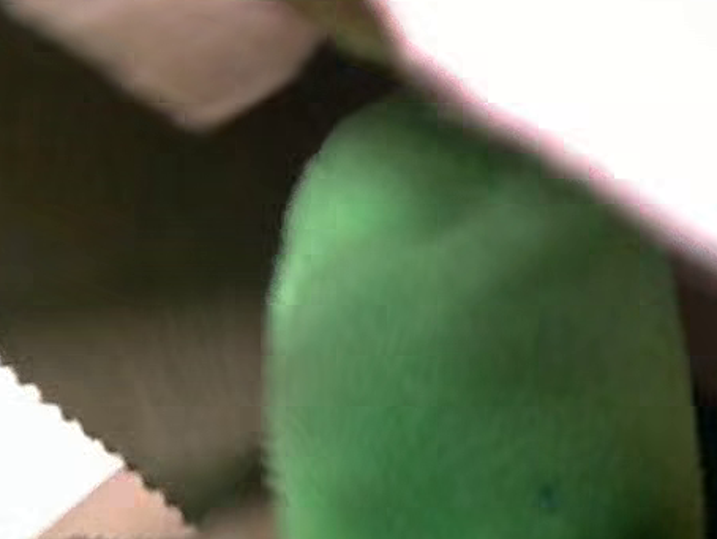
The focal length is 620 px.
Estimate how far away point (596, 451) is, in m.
0.061
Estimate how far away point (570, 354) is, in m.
0.062
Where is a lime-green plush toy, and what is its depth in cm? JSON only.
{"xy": [479, 391], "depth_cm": 6.0}
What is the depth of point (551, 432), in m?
0.061
